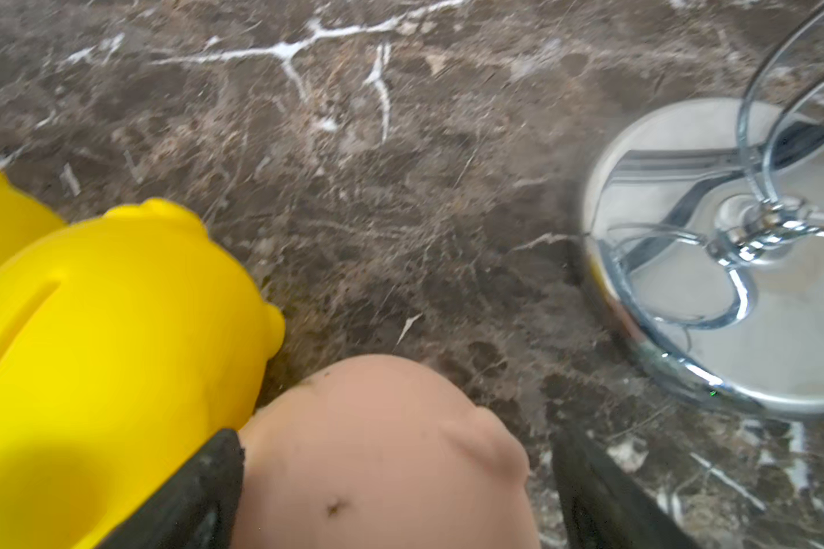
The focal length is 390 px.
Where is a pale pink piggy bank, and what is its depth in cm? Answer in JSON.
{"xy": [387, 472], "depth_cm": 9.0}
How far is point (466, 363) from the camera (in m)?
0.190
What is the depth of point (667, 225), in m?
0.180
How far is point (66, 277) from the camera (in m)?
0.117
